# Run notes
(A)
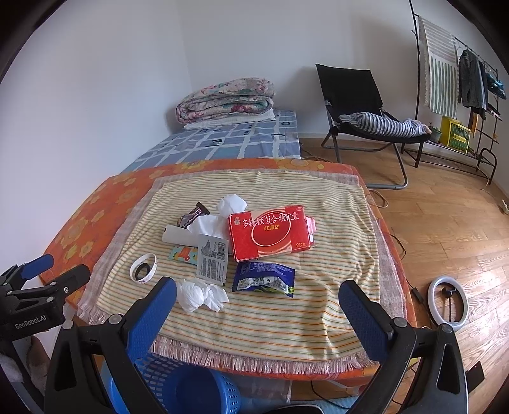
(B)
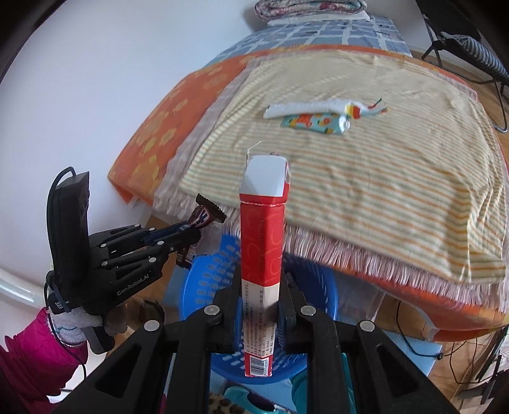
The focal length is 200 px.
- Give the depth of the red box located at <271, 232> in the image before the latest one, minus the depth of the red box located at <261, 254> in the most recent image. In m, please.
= 0.25
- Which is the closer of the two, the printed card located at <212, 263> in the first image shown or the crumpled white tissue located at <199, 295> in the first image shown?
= crumpled white tissue
